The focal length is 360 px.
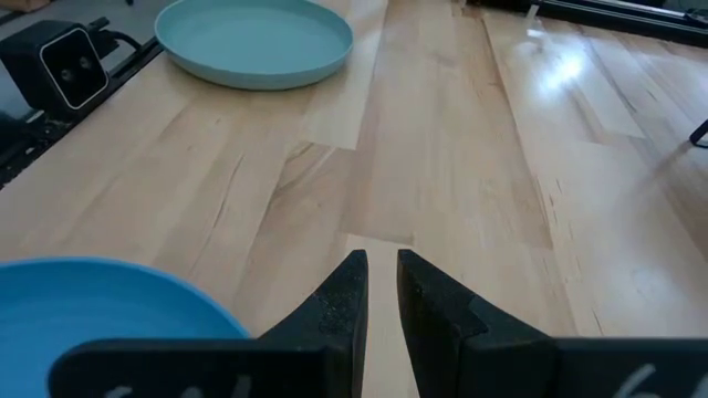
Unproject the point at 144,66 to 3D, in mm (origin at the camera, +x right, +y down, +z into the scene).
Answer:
(-179, -116, 306)

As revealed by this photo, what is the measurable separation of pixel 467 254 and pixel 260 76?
0.685ft

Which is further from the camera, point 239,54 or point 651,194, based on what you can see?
point 239,54

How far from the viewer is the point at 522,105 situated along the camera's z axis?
13.85 inches

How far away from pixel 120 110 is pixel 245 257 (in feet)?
0.539

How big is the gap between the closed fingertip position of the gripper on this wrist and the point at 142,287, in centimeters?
11.0

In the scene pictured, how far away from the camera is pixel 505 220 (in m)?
0.242

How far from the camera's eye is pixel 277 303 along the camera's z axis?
7.08 inches

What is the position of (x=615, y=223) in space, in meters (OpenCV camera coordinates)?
(0.188, 0.016, 0.255)

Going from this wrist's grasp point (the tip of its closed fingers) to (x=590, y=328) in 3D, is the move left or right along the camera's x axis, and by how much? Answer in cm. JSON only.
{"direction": "right", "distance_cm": 11.9}

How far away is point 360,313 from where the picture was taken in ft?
0.230

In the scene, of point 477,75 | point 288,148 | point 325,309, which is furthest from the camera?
point 477,75

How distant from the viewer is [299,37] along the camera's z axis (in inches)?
14.89

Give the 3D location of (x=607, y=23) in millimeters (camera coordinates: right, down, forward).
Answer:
(390, -272, 542)

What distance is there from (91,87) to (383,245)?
0.758 ft

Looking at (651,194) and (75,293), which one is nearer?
(75,293)

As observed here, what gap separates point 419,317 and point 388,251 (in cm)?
13.1

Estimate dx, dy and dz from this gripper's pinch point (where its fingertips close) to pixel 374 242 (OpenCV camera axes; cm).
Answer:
(0.2, 0.6, 10.4)

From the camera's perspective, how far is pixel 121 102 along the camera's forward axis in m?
0.269

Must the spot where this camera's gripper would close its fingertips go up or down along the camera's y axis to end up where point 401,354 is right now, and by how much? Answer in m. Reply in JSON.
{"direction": "down", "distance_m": 0.055}

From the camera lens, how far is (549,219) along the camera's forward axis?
0.249 meters

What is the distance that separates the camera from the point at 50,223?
0.629 ft

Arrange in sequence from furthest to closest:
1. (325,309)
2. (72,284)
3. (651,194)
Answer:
(651,194) > (72,284) > (325,309)

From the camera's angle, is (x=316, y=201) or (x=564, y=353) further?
(x=316, y=201)

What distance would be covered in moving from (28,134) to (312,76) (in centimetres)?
20.3

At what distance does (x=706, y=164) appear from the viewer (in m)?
0.325

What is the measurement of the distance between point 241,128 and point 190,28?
6.43 inches
